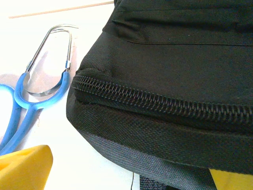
(1) Which sits closer to the camera, the spot at (51,35) or the spot at (38,87), in this frame? Return JSON.
Solution: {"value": "spot at (38,87)"}
(2) Find the depth of the spot at (30,100). Use m. A rough figure will do. Return JSON.
Solution: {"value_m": 0.20}
(3) So how far away from us is the spot at (10,68) in this picture in m? A rough figure will do. Return JSON.
Solution: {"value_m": 0.25}
(4) Give me the depth of the spot at (118,176). Use m. A rough figure will do. Return JSON.
Solution: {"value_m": 0.14}
(5) Which is closest to the camera between the spot at (67,138) and the spot at (28,60)? Return JSON.
Solution: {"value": "spot at (67,138)"}
(6) What is the Euclidean distance between the spot at (51,35) and the spot at (38,87) in m? A rough figure will do. Return JSON.
Solution: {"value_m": 0.14}
(7) Please give distance of the spot at (118,176) from the spot at (67,138). Use m. A rough figure will do. Return JSON.
Solution: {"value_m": 0.07}
(8) The spot at (10,68) is how far from the spot at (30,100) in m? A rough figure will do. Return JSON.
Solution: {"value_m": 0.10}
